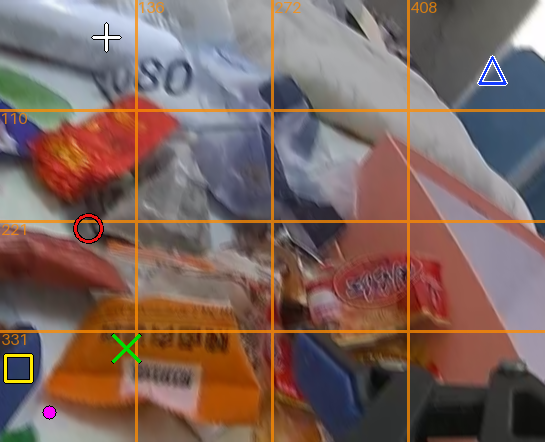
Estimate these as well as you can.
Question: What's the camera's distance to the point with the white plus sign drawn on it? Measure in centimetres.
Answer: Looks like 42.5 cm.

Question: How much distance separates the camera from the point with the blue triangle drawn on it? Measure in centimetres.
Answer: Its depth is about 186.1 cm.

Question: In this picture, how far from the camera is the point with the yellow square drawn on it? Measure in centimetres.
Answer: Depth: 11.2 cm.

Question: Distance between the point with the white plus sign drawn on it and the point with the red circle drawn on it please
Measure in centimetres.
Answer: About 19.5 cm apart.

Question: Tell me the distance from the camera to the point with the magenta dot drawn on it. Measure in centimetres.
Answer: 21.4 cm from the camera.

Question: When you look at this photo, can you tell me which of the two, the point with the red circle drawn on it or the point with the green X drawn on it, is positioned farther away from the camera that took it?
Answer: That would be the point with the red circle drawn on it.

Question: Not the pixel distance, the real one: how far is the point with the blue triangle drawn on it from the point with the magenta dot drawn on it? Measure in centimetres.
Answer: Roughly 199.4 cm in a straight line.

